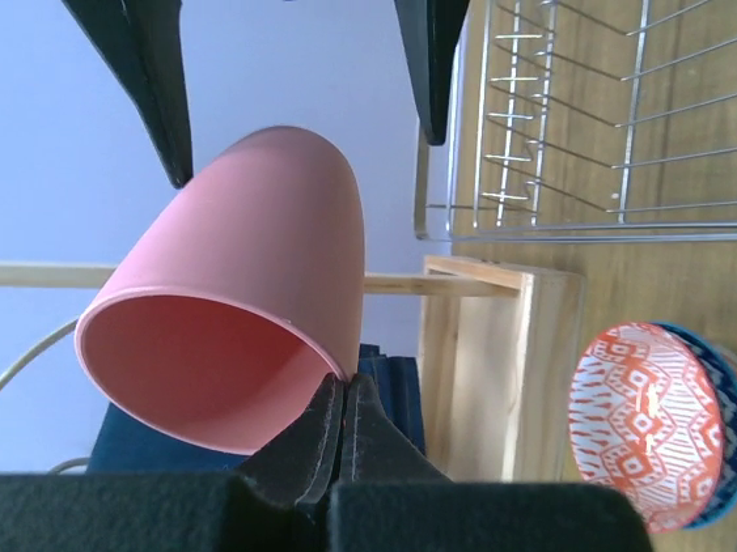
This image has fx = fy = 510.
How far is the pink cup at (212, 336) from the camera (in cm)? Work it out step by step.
True size ≈ 10.4 cm
Edges: (134, 415), (358, 192)
Size in the image = sqrt((358 - 134)^2 + (415 - 192)^2) = 316 px
Depth = focal length * true size / size in the image = 510 * 10.4 / 316 = 16.8 cm
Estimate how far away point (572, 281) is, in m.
0.43
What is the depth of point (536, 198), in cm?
49.9
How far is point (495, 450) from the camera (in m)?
0.57
